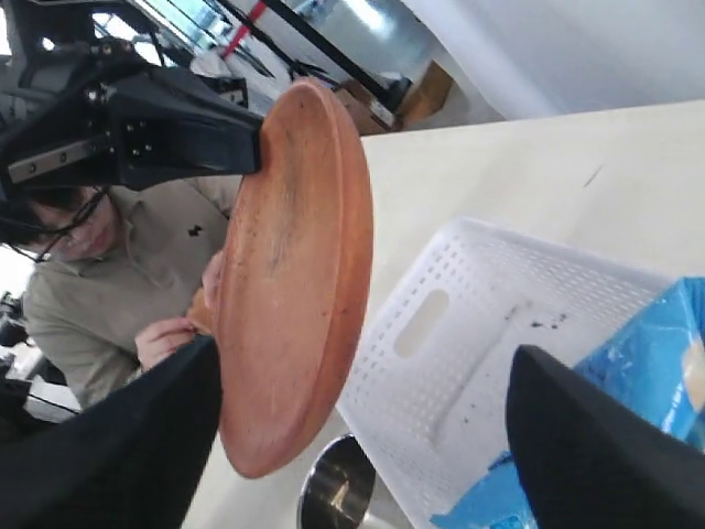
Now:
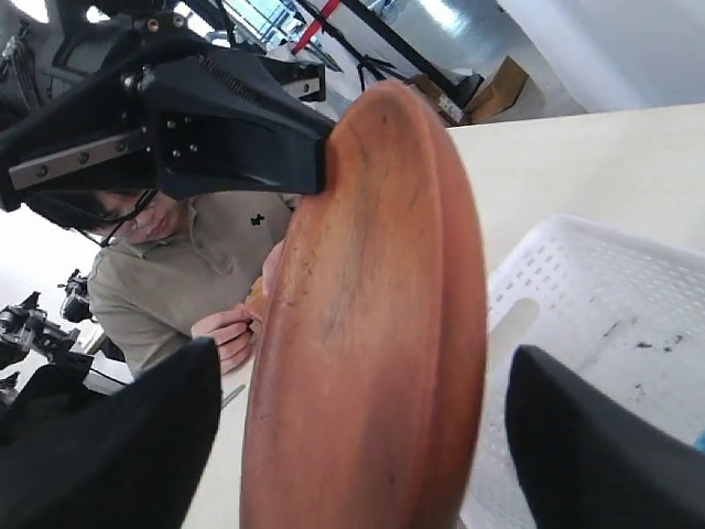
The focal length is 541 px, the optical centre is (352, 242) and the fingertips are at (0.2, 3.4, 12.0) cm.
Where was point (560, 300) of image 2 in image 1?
[466, 290]
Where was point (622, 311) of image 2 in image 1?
[518, 296]
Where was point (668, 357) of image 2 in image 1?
[554, 333]
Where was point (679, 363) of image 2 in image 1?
[563, 337]
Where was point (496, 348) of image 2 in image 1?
[415, 336]
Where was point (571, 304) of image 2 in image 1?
[475, 293]
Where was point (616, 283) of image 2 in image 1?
[511, 273]
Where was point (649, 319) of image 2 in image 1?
[540, 302]
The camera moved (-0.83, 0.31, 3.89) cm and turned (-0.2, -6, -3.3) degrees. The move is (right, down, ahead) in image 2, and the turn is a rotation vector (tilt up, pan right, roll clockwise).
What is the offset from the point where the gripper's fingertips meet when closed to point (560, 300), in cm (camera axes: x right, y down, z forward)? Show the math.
In image 1: (466, 290)
Lens distortion: small
With the camera's turn undone = (466, 290) rotated by (0.2, 6, 3.3) degrees = (524, 298)
Disparity in x = 524 - 560 = -36 px
Pixels from centre = 524 - 352 = 172 px
Depth = (focal length * move right - pixels from centre * move ahead) / disparity = (541 * (-0.83) - 172 * 3.89) / (-36) = (-449.03 - 669.08) / (-36) = -1118.11 / (-36) = 31.1 cm
Right of the camera = (x - centre x) * depth / focal length = (560 - 352) * 31.1 / 541 = 12.0 cm
Down from the camera = (y - centre y) * depth / focal length = (300 - 242) * 31.1 / 541 = 3.3 cm
From the fingertips = (right, down, depth) - fingertips = (12.0, 3.3, 31.1) - (0.2, 3.4, 12.0) = (11.8, -0.1, 19.1) cm
Would the fingertips close on that exact spot? no
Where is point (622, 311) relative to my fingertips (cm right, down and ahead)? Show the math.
In image 1: (518, 296)
Lens distortion: small
With the camera's turn undone = (518, 296) rotated by (0.2, 6, 3.3) degrees = (579, 308)
Disparity in x = 579 - 622 = -43 px
Pixels from centre = 579 - 352 = 227 px
Depth = (focal length * move right - pixels from centre * move ahead) / disparity = (541 * (-0.83) - 227 * 3.89) / (-43) = (-449.03 - 883.03) / (-43) = -1332.06 / (-43) = 31.0 cm
Right of the camera = (x - centre x) * depth / focal length = (622 - 352) * 31.0 / 541 = 15.5 cm
Down from the camera = (y - centre y) * depth / focal length = (311 - 242) * 31.0 / 541 = 4.0 cm
From the fingertips = (right, down, depth) - fingertips = (15.5, 4.0, 31.0) - (0.2, 3.4, 12.0) = (15.3, 0.6, 19.0) cm
Would the fingertips close on that exact spot? no
